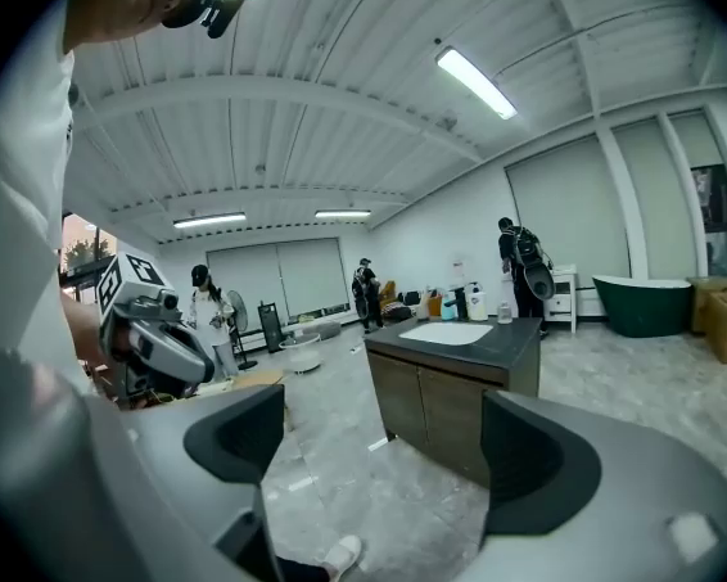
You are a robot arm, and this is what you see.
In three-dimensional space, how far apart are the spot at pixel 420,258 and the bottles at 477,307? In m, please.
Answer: 3.71 m
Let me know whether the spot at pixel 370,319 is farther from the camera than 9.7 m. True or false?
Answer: false
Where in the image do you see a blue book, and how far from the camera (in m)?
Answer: not in view
